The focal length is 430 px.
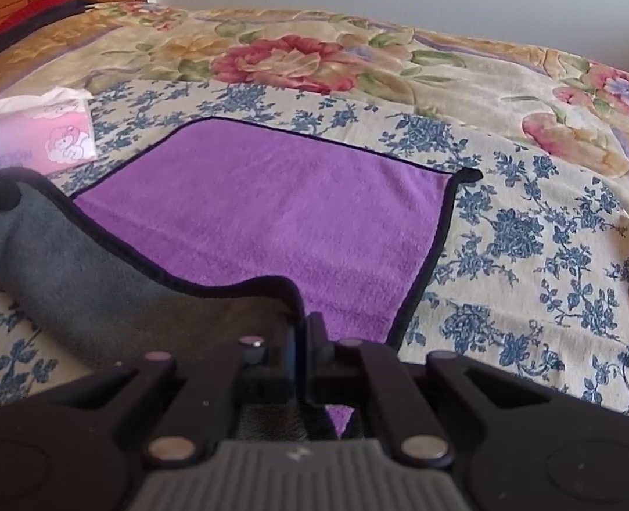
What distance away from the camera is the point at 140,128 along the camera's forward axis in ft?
1.417

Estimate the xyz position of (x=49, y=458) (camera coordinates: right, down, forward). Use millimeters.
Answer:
(-38, 30, 49)

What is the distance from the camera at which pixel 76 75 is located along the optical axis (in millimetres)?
611

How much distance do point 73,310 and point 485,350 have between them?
0.754 ft

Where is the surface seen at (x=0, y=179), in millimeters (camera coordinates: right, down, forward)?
(-180, -40, 197)

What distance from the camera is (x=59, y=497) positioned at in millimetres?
42

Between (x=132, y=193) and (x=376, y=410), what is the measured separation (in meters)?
0.313

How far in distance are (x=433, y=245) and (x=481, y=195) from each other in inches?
3.75

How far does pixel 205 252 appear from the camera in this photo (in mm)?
283

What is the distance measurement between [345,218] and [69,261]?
0.193m

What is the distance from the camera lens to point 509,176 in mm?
383

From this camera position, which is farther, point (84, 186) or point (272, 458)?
point (84, 186)

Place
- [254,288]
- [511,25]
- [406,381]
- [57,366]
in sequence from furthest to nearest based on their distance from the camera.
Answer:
[511,25] → [57,366] → [254,288] → [406,381]

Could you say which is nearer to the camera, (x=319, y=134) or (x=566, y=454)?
(x=566, y=454)

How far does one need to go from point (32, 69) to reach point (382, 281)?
72.5 centimetres

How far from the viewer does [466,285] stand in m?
0.276

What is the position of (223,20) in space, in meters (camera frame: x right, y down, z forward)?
(-0.200, -0.517, 0.833)

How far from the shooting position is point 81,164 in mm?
368

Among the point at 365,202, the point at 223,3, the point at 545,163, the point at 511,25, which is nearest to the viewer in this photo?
the point at 365,202

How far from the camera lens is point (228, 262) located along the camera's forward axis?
0.278 meters

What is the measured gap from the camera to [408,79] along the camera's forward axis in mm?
613

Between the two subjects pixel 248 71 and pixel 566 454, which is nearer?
pixel 566 454

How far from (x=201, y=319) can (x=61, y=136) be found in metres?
0.275
